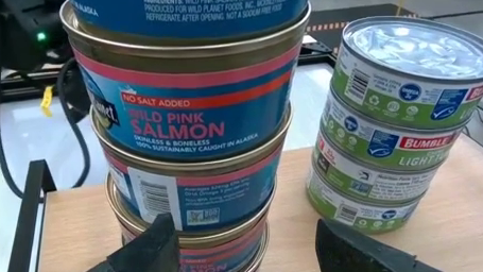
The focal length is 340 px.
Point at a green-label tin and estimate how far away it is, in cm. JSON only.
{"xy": [398, 149], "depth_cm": 19.6}
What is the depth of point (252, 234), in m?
0.162
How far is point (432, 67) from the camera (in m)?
0.177
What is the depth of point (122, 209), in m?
0.157
